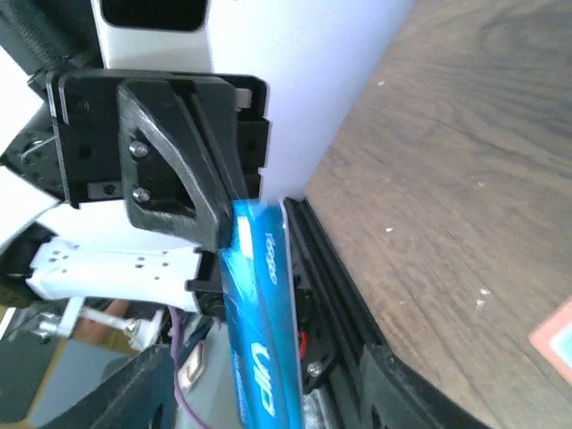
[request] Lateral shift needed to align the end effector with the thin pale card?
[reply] Right: 6.3 inches.
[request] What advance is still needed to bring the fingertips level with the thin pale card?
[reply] 3.8 inches.
